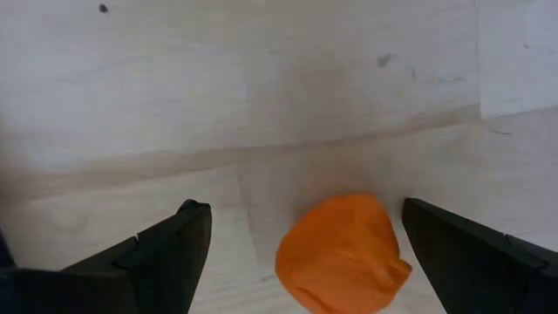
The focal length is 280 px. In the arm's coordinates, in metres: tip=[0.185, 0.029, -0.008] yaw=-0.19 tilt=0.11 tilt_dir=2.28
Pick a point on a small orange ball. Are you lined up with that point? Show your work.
Small orange ball: pixel (343, 253)
Where the gripper would land: (307, 209)
Gap right in the image ≈ 0.011 m
Gap up in the image ≈ -0.004 m
Image right, in the arm's axes = (cos(yaw), sin(yaw)) = (cos(-0.19), sin(-0.19)) = (0.982, -0.189)
Image up, in the arm's axes = (-sin(yaw), cos(yaw)) = (0.189, 0.982)
Move = gap right · image right + gap up · image up = 0.011 · (0.982, -0.189) + (-0.004) · (0.189, 0.982) = (0.010, -0.006) m
Goal = tip + move = (0.185, 0.029) + (0.010, -0.006) = (0.195, 0.023) m
Length of the move = √(0.010² + (-0.006)²) = 0.012 m
Lined up (within 0.02 m)? 0.012 < 0.02, so yes
